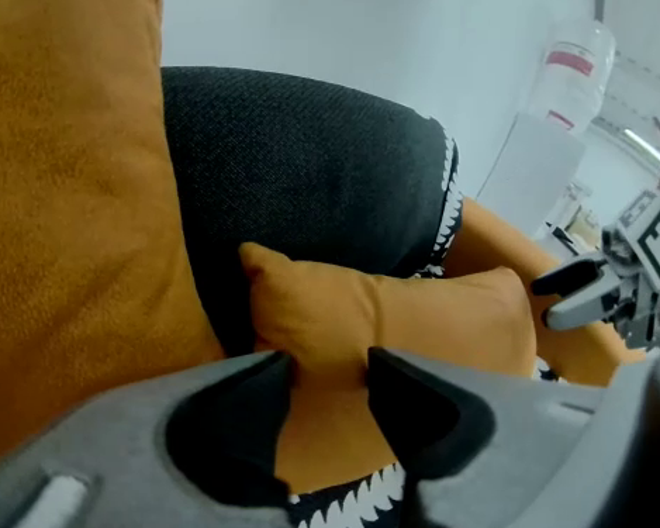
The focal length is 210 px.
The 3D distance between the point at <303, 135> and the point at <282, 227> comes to 8 cm.
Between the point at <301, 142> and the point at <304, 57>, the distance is 11 cm.
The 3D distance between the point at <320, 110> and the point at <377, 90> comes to 14 cm.
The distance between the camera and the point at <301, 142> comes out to 17 cm.
